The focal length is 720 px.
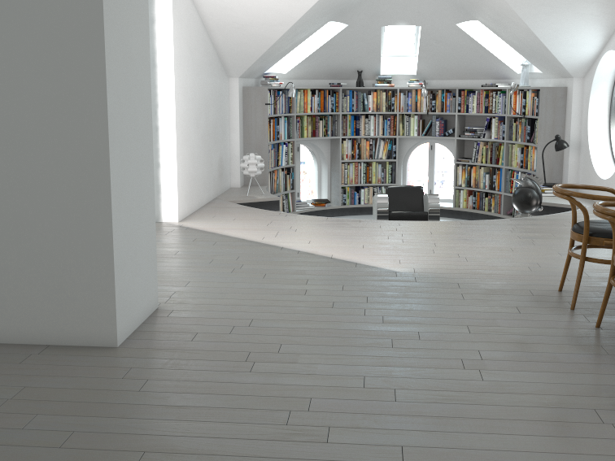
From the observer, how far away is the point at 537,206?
26.5 feet

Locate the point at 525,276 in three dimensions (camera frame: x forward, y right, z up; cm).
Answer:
(519, 156, -33)

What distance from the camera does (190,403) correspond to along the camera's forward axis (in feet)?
10.2

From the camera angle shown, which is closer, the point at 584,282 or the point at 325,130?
the point at 584,282

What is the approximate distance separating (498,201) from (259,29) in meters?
4.70

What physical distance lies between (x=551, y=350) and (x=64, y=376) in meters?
2.41

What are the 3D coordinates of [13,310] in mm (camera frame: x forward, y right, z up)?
(3801, -1537, -419)

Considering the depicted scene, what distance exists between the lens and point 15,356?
12.0 ft

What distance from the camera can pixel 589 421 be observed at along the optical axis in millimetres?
2938

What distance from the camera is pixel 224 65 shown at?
9167mm

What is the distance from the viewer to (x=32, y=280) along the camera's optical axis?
376 centimetres

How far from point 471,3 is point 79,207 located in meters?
6.46

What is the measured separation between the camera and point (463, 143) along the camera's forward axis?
37.3 feet

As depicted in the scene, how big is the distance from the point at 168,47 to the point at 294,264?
9.09 ft

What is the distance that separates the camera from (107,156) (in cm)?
359

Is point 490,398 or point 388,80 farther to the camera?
point 388,80

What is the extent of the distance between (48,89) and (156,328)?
1416 millimetres

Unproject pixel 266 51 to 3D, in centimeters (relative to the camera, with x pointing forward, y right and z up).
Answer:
(877, -50, 220)

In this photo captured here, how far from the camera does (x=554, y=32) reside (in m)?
7.99

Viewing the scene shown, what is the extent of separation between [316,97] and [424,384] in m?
8.20

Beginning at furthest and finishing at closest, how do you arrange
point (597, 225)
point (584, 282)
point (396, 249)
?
point (396, 249)
point (584, 282)
point (597, 225)

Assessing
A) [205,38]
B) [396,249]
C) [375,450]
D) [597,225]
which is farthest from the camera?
[205,38]
